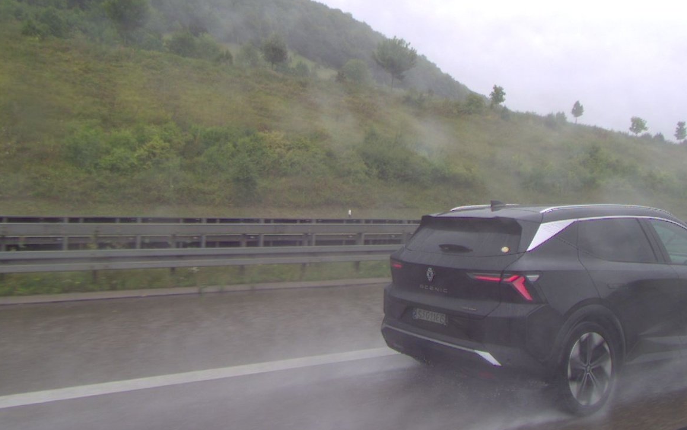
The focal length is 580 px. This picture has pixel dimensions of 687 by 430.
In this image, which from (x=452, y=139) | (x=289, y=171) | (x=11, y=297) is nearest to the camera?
(x=11, y=297)

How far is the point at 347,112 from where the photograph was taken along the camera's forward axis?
59.1 m

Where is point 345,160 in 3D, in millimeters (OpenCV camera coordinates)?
(134, -3885, 43380)

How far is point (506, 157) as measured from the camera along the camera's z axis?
5871cm

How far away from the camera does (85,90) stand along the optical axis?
44147 mm

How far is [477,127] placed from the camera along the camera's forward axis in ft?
233

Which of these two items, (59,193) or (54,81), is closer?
(59,193)

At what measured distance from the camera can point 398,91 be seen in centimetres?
7332

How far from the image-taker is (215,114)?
47.4 m

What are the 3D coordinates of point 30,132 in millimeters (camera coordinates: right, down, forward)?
(-18914, -4807, 34349)

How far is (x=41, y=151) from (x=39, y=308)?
26.7 meters

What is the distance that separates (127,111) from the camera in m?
41.4

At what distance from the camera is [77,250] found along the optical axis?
904 centimetres

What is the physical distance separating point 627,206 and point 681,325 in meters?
59.6

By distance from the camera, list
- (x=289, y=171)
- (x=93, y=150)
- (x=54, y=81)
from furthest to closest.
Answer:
(x=54, y=81)
(x=289, y=171)
(x=93, y=150)

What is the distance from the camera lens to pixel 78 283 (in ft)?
30.3

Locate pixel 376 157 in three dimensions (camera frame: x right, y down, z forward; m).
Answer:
(2.49, -4.21, 44.77)

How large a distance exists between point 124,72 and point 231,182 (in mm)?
21131

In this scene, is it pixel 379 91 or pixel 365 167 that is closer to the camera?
pixel 365 167

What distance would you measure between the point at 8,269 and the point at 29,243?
81.3 inches

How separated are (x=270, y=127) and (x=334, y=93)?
57.1 feet

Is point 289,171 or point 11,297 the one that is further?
point 289,171

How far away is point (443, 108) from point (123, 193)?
49710 millimetres
